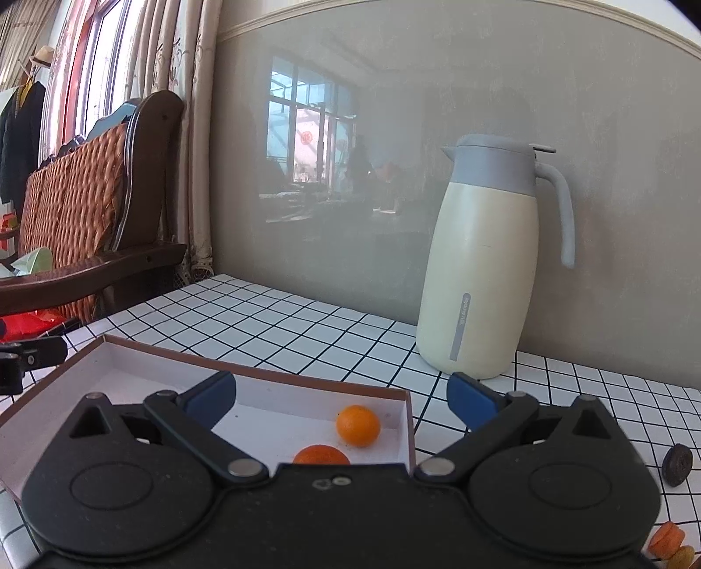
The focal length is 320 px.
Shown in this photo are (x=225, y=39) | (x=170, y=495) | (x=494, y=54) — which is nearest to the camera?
(x=170, y=495)

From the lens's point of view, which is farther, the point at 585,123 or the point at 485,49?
the point at 485,49

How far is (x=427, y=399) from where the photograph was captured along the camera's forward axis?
325mm

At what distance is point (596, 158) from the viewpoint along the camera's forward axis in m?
0.319

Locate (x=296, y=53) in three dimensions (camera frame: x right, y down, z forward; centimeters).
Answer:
(-8.4, -45.0, 47.7)

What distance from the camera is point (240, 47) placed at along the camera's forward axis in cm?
52.3

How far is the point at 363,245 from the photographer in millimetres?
530

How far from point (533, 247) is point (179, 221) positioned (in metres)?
0.664

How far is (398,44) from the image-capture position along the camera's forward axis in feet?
1.303

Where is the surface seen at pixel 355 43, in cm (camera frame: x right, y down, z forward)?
(2.3, -42.6, 42.5)

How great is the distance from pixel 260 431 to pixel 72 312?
69.9 centimetres

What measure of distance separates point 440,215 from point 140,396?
382 millimetres

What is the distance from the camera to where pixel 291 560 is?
0.115ft

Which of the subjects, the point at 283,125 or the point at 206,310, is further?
the point at 283,125

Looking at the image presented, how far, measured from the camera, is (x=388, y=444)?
0.831 feet

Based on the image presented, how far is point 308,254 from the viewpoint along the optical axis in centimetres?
58.5

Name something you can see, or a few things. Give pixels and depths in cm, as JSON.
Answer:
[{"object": "grey lid", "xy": [495, 165], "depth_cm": 28.8}, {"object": "shallow cardboard box", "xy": [263, 372], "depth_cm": 27.8}]

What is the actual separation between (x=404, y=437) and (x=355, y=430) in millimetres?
40
